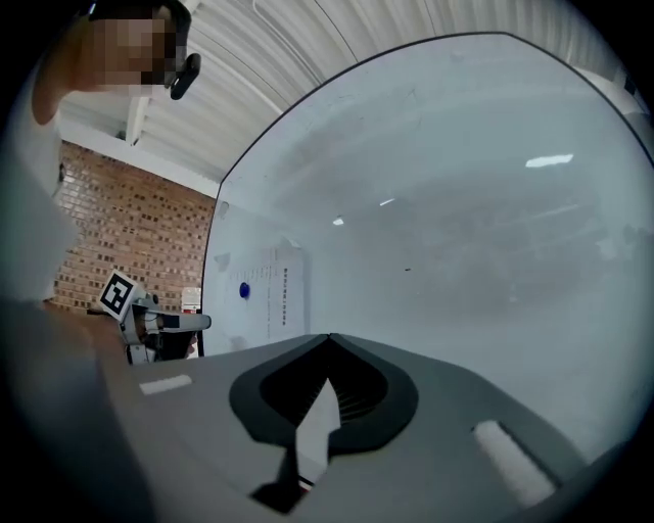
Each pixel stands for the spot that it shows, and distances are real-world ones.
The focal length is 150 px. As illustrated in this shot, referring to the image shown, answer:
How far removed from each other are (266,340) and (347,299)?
0.156m

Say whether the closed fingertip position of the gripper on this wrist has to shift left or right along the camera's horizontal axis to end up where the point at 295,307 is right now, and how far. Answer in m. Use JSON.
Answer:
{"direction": "left", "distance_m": 0.034}

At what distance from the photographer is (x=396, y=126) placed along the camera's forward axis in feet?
0.466

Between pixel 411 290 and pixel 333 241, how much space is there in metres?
0.094

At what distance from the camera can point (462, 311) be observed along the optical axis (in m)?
0.088

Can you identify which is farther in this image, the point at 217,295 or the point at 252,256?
the point at 217,295

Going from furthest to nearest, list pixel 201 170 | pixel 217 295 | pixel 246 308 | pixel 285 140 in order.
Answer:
pixel 201 170
pixel 217 295
pixel 285 140
pixel 246 308

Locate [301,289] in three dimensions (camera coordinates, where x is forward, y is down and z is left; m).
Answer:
(0.185, 0.038, 0.032)

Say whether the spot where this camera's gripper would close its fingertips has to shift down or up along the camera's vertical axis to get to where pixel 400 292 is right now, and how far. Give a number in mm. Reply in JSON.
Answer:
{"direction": "up", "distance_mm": 25}

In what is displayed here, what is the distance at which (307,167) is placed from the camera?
226 mm

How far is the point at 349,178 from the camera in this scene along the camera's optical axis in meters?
0.172

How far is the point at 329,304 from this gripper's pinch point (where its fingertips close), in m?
0.052

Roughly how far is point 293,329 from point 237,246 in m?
0.248

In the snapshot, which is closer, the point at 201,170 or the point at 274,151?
the point at 274,151

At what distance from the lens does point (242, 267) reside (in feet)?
0.955

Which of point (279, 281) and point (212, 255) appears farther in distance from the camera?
point (212, 255)

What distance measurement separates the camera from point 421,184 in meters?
0.121

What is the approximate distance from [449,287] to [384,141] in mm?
171

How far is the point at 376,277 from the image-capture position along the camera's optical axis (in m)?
0.134

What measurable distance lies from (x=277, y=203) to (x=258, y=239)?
76 millimetres

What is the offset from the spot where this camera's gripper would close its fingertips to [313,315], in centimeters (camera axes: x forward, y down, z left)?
(6.1, 1.1, 1.0)

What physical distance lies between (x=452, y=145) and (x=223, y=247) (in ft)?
1.667

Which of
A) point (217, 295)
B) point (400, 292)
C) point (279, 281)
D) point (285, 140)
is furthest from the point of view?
point (217, 295)

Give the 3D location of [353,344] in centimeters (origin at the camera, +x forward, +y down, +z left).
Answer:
(8.5, 5.2, -1.5)

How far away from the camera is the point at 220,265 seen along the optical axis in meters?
0.377

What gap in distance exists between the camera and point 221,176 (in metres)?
1.392

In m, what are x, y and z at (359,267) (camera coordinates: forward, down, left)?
(0.146, 0.008, -0.030)
